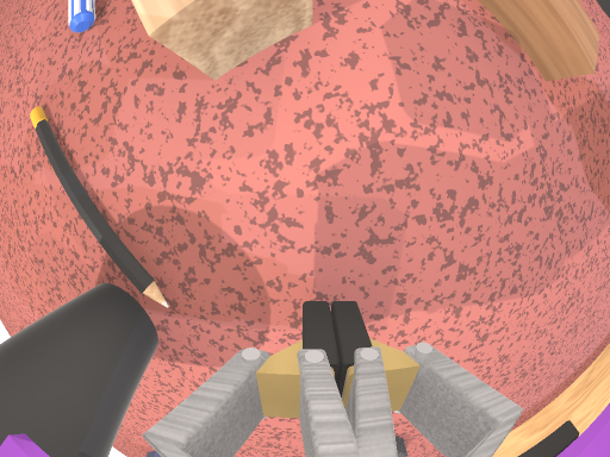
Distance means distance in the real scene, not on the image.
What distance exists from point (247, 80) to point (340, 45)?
0.03 metres

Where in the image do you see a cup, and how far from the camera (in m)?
(94,361), 0.058 m

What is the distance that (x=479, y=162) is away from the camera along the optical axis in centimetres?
7.7

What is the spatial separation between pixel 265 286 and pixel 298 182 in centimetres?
4.2

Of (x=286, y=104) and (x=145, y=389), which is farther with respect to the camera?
(x=145, y=389)

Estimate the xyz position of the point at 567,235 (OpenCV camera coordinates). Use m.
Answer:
(0.154, 0.004, 0.084)

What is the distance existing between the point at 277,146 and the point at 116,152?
7.1 centimetres

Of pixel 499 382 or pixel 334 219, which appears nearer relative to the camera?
pixel 334 219

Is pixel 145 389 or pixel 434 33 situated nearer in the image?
pixel 434 33

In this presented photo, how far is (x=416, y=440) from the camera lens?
14.0 cm

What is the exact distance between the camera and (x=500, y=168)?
0.08m

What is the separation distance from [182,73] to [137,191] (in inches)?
1.97

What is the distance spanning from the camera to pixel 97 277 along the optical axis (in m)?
0.10

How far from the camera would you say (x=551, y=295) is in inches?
3.78

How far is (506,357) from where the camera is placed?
11.0 centimetres

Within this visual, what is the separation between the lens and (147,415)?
0.460ft

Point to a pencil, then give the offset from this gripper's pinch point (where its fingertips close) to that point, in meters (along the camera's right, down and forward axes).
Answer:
(93, 212), offset (-0.102, -0.043, -0.003)

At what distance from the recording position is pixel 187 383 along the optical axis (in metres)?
0.12

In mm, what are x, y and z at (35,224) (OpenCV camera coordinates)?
(-177, -3, 90)
